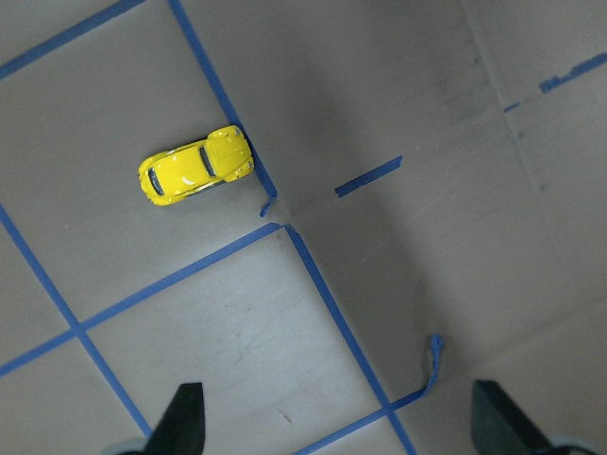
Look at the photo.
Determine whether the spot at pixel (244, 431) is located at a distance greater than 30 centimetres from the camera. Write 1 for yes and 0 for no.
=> 1
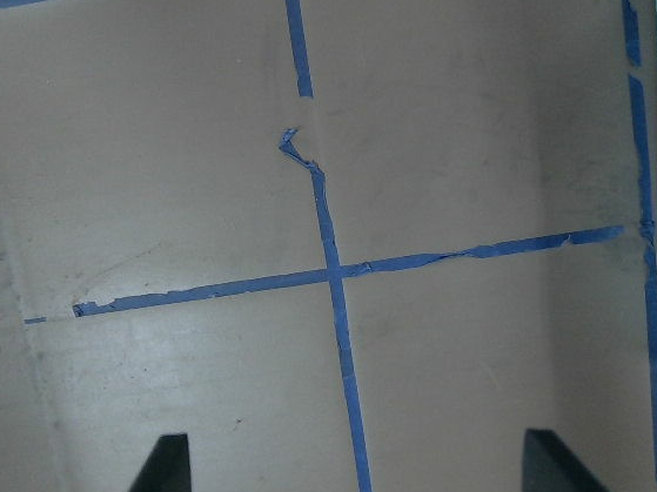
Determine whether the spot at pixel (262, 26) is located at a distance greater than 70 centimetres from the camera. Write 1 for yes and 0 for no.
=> 0
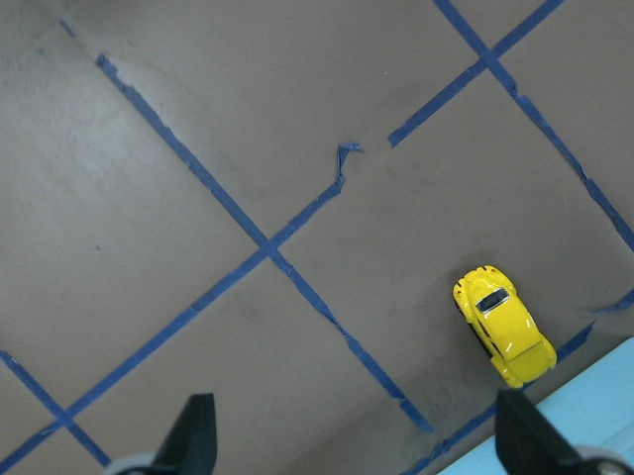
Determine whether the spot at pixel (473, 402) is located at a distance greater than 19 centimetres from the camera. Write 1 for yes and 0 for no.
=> 1
